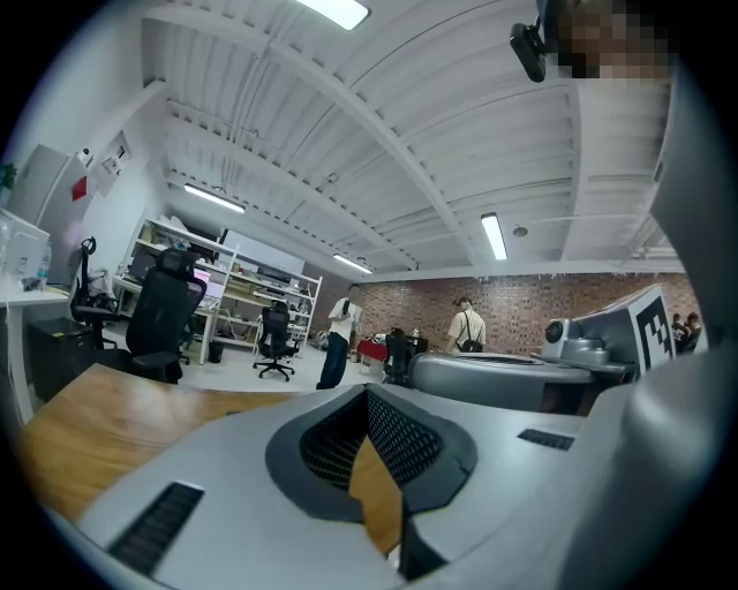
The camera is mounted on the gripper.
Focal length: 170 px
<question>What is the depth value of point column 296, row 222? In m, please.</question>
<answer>It's roughly 3.57m from the lens.</answer>
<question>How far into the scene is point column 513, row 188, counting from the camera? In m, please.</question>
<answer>It's 1.57m away.</answer>
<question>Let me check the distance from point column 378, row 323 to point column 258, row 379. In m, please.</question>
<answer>That's roughly 3.19m.</answer>
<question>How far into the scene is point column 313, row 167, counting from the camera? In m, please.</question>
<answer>Estimated at 2.02m.</answer>
